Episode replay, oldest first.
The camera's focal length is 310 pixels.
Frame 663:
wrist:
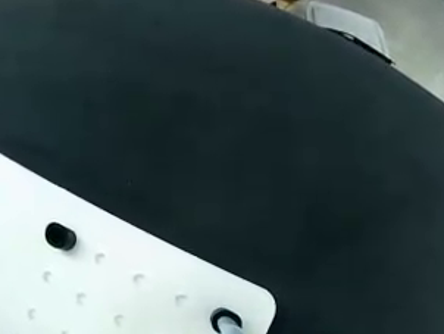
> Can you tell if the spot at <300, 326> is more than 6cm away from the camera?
yes
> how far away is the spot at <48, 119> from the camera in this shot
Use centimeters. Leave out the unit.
15.6
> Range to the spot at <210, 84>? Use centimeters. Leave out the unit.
17.2
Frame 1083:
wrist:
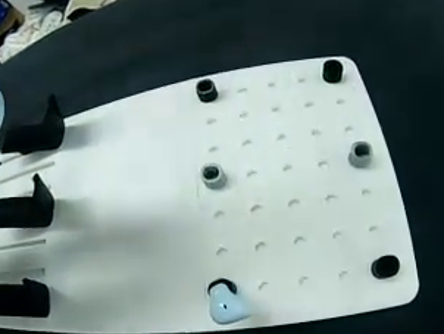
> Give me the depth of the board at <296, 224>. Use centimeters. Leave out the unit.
15.1
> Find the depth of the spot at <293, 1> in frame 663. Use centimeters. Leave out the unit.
57.2
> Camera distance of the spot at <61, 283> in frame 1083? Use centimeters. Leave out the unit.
16.6
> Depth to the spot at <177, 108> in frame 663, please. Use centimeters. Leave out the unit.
16.4
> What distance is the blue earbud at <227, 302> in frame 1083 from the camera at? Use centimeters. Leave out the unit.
11.2
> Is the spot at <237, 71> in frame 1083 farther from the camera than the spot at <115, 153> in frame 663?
yes
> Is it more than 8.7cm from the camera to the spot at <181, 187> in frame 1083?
yes
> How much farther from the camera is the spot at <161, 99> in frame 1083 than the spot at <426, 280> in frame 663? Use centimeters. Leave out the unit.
6.4
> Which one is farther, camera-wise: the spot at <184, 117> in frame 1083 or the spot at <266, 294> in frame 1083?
spot at <184, 117> in frame 1083
